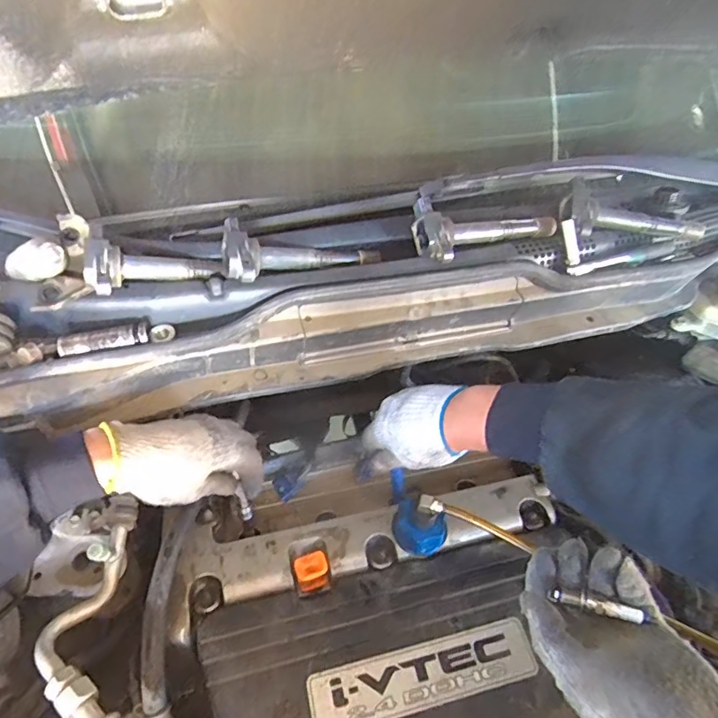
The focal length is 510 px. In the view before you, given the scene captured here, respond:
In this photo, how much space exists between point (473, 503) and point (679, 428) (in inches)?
12.38

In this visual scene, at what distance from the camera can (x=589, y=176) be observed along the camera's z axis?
662 mm

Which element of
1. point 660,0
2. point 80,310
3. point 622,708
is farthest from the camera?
point 80,310

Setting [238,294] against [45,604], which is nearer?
[238,294]

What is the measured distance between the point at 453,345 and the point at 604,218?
0.772ft

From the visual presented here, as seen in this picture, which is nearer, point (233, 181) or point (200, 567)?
point (200, 567)

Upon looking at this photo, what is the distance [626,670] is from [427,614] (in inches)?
9.19

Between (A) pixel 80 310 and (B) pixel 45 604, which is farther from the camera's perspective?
(B) pixel 45 604

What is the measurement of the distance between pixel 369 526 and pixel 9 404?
0.388 metres

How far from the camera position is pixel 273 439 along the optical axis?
1.352 metres

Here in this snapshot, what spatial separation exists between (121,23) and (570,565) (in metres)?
0.514

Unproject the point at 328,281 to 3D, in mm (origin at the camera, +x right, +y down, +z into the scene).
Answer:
(-32, -82, 533)

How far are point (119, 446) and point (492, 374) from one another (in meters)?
0.636

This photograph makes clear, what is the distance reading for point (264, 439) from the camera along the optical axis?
4.404ft

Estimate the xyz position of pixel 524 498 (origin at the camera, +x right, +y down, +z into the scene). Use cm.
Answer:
(20.2, 16.9, 61.8)

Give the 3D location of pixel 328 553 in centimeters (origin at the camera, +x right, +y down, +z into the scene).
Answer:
(-3.4, 21.5, 56.3)

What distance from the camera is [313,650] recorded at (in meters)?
0.497

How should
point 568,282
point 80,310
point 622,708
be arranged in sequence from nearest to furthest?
point 622,708 → point 80,310 → point 568,282

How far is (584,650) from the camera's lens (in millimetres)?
344

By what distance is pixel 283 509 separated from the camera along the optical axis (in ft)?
2.089

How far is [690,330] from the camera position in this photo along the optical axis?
0.738 metres

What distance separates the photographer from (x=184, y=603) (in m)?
0.525

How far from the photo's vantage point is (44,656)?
1.425ft
